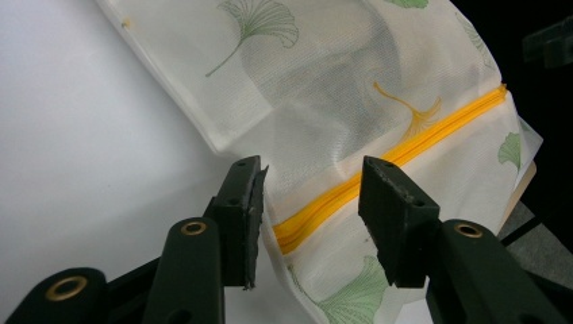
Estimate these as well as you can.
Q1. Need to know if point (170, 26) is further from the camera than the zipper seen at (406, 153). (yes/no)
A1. no

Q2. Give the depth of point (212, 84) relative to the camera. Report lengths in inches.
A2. 6.4 in

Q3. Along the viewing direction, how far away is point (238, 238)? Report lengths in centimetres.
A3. 7.5 cm

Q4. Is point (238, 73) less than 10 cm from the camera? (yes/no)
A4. no

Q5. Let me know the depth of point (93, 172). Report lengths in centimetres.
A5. 15.2 cm

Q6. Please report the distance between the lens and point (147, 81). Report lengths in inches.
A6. 7.7 in

